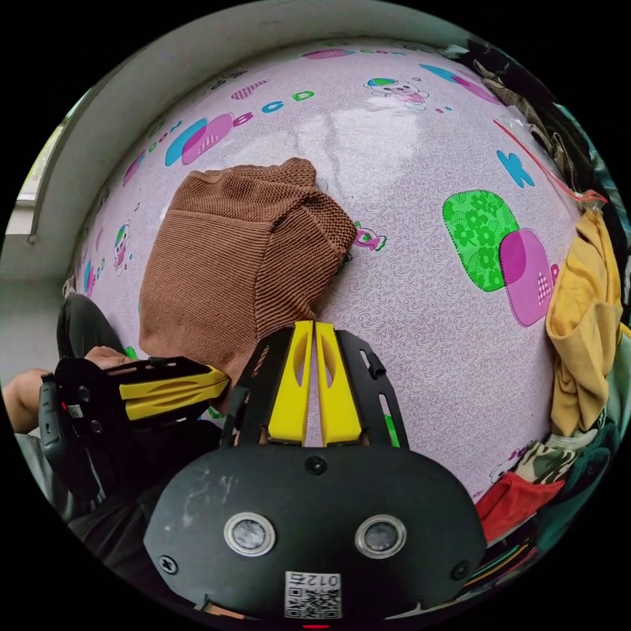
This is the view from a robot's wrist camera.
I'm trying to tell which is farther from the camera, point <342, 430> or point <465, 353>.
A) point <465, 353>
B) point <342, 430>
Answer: A
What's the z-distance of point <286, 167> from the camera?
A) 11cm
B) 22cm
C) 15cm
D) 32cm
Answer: C
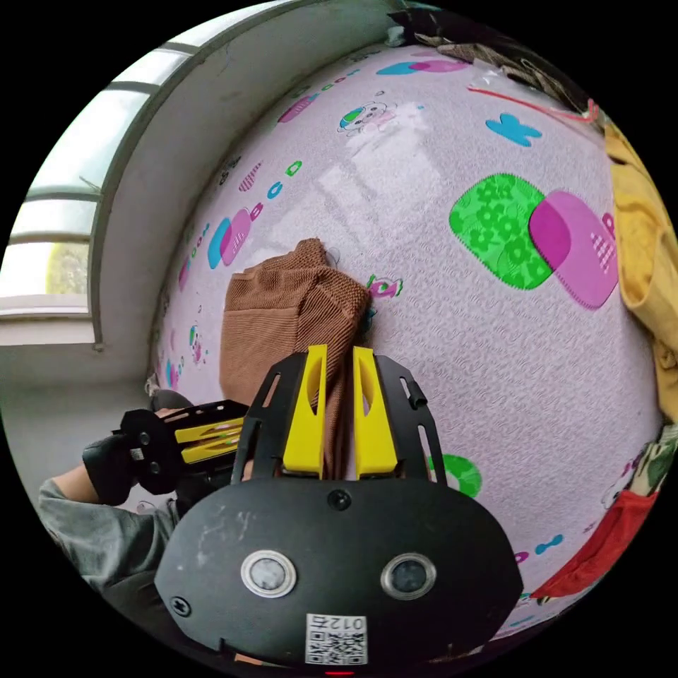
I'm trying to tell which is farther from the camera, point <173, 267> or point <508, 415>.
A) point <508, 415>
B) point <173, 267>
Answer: B
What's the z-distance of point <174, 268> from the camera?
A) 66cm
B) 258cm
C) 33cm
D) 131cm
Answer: A
